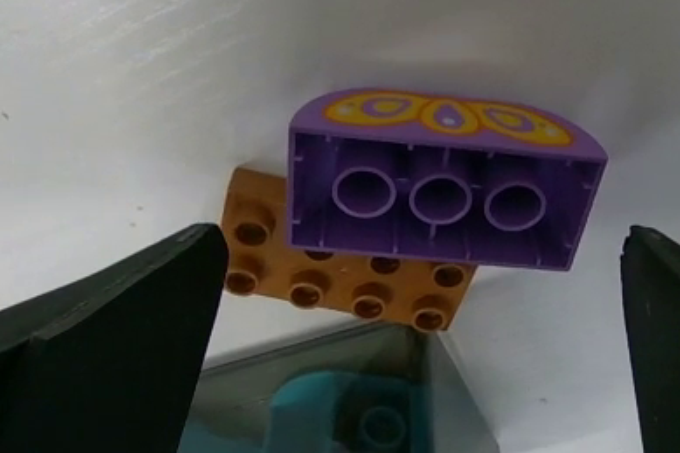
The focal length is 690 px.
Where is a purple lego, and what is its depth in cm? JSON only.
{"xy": [401, 174], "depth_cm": 14.2}
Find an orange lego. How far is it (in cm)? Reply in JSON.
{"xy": [420, 292], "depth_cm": 17.5}
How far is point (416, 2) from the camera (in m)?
0.141
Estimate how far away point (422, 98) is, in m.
0.148
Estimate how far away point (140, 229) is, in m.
0.173
